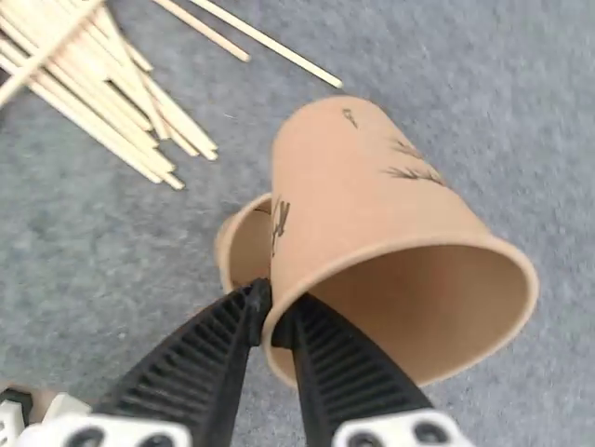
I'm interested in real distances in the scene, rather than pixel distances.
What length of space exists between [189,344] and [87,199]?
0.196 m

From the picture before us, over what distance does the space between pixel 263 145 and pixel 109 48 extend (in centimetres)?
11.1

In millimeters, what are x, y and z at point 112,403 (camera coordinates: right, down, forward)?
(-37, 34, 80)

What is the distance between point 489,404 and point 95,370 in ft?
1.064

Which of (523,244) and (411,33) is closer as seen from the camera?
(411,33)

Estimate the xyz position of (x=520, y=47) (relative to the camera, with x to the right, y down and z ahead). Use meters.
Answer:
(0.192, -0.159, 0.379)

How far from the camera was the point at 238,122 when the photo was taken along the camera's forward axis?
290 millimetres

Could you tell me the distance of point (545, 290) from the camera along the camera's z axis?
0.398 metres

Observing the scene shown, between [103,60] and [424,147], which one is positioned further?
[424,147]

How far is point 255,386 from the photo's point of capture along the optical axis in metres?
0.299

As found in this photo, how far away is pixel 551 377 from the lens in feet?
1.323

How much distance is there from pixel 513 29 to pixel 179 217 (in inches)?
13.09

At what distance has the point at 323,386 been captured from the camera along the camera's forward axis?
3.56 inches

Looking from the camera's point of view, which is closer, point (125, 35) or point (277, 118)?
point (125, 35)

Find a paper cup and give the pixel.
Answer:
(372, 214)

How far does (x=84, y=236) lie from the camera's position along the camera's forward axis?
0.846 ft

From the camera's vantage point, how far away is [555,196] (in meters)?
0.400

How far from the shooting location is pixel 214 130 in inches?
11.19
